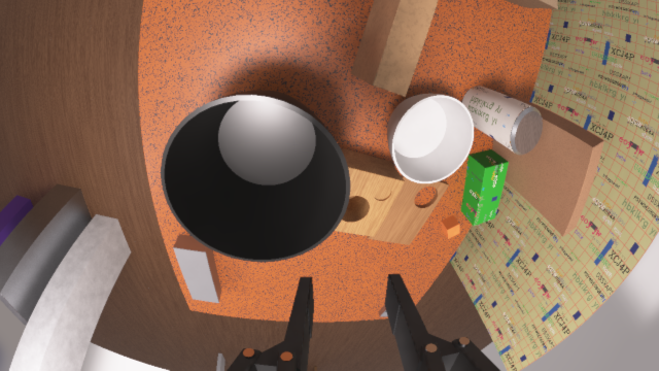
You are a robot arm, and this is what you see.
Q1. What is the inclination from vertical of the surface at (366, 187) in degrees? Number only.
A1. 90

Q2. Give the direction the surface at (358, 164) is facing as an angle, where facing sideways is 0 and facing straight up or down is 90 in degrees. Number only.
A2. 1

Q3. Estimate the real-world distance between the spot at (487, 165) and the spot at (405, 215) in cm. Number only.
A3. 17.0

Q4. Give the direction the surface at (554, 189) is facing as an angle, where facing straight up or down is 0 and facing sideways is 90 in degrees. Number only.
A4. 90

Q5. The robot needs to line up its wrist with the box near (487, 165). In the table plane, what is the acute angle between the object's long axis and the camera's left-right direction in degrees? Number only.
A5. 79

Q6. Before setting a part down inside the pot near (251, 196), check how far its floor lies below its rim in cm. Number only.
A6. 13.1

